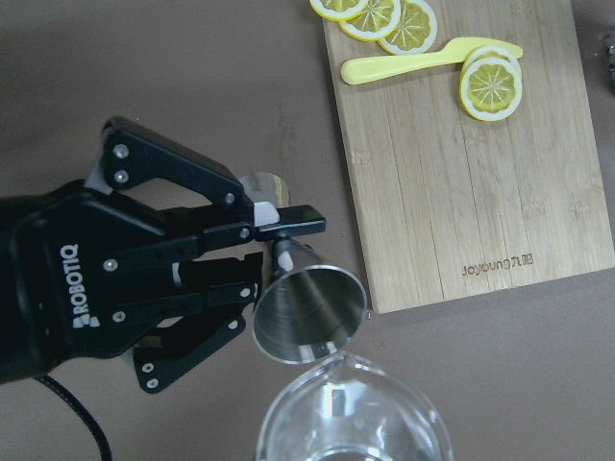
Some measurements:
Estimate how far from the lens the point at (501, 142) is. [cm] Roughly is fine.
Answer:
41 cm, roughly.
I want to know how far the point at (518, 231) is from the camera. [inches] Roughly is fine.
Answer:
It's about 16 in away.
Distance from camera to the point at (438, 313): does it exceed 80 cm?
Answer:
nope
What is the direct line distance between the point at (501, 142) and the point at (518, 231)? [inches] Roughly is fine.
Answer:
roughly 3 in
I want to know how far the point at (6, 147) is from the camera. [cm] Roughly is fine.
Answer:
That's 39 cm.
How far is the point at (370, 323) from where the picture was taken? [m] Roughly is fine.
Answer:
Approximately 0.42 m.
